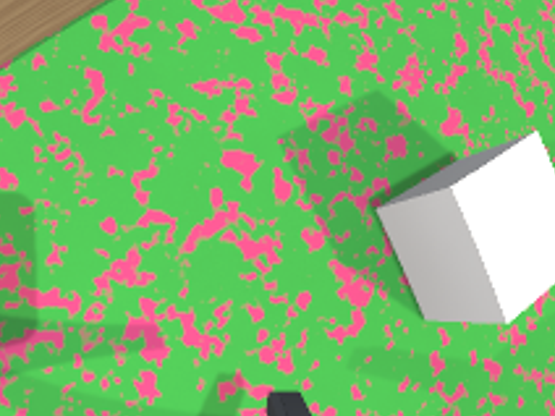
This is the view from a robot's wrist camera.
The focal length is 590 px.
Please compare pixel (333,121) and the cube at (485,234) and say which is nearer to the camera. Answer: the cube at (485,234)
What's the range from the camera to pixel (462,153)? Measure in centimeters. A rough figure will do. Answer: 17 cm
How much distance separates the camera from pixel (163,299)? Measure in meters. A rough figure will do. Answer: 0.13 m
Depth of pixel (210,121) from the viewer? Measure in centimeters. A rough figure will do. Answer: 14 cm
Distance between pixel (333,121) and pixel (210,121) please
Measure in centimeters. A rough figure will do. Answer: 3 cm
